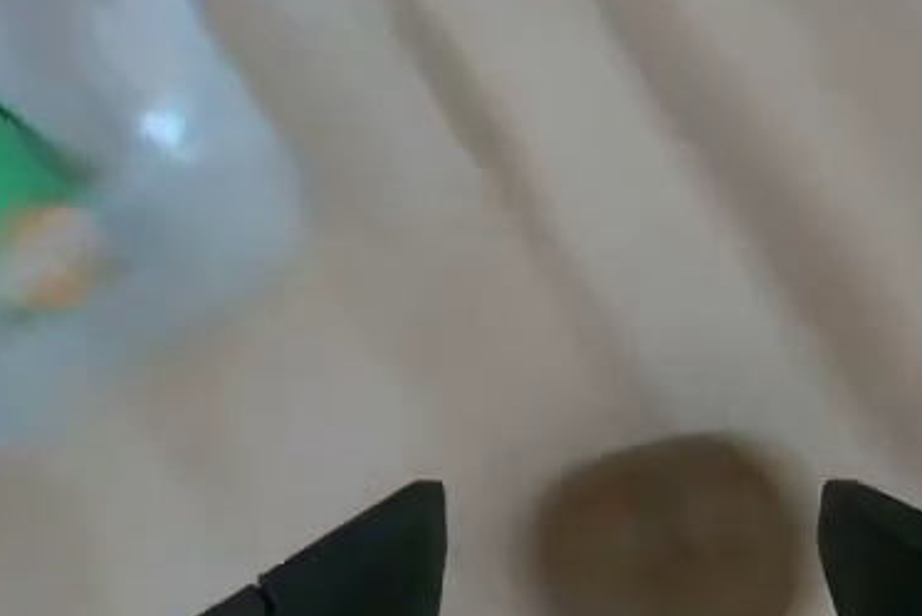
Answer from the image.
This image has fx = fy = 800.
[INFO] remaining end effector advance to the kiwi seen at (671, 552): 51 mm
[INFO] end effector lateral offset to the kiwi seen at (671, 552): right 12 mm
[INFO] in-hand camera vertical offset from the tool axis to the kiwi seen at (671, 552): down 36 mm
